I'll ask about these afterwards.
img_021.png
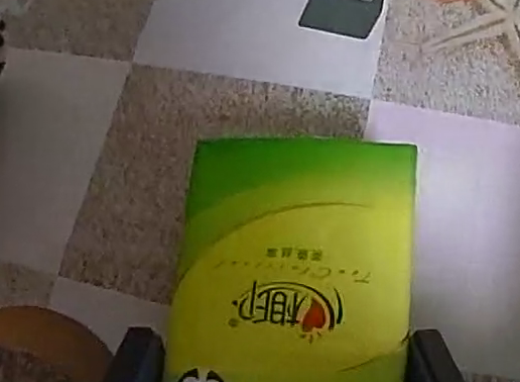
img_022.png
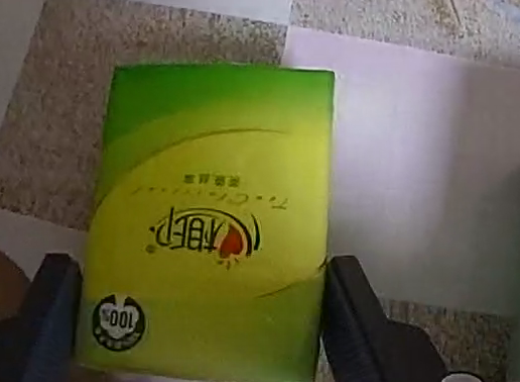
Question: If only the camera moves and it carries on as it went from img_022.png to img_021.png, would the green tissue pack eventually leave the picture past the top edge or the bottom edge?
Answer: the bottom edge

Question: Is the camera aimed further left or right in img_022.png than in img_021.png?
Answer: right

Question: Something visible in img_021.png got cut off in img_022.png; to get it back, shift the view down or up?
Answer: up

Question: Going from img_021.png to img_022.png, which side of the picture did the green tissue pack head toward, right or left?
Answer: left

